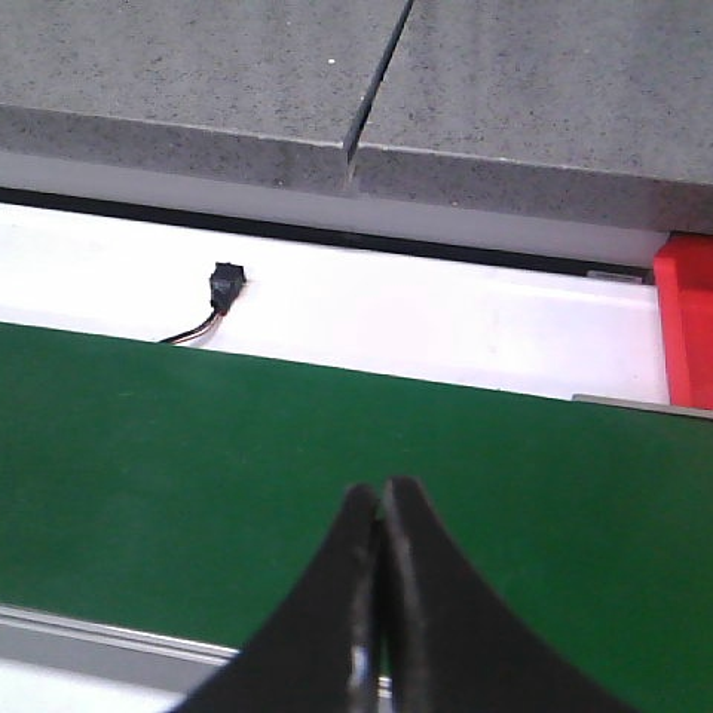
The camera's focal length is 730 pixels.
(1) fingers to the small black plug how far
Measure in cm.
Solution: Around 42.3 centimeters, I'd say.
